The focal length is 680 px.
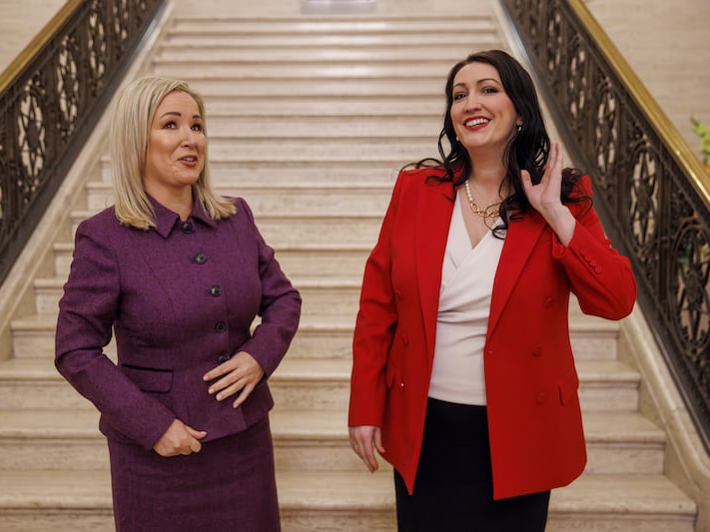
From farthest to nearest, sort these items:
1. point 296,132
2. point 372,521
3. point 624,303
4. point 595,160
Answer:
point 296,132 → point 595,160 → point 372,521 → point 624,303

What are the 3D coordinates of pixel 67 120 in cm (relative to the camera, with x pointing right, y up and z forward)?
(-200, 101, 469)

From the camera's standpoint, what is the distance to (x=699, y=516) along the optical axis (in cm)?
284

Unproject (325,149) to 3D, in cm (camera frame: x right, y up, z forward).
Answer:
(-23, 91, 533)

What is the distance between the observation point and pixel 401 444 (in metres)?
1.83

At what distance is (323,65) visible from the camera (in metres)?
6.46

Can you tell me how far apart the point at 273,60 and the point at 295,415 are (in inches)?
163

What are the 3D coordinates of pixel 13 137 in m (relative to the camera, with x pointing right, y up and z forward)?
(-2.00, 0.75, 3.95)

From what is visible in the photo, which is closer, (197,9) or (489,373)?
(489,373)

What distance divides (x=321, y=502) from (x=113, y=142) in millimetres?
1791

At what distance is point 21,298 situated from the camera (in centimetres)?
370

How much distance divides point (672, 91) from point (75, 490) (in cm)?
608

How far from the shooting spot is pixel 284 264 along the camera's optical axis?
4.26m

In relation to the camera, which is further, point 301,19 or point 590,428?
point 301,19

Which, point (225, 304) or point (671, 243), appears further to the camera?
point (671, 243)

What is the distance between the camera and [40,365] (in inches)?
137

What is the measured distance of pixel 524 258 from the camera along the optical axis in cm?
170

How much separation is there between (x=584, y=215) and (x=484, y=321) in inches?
14.8

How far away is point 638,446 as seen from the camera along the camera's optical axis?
3.14m

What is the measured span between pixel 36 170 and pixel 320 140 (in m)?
2.08

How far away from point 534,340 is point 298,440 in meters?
1.71

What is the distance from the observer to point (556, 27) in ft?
17.2

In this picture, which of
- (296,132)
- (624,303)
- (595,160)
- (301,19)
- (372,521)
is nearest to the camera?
(624,303)
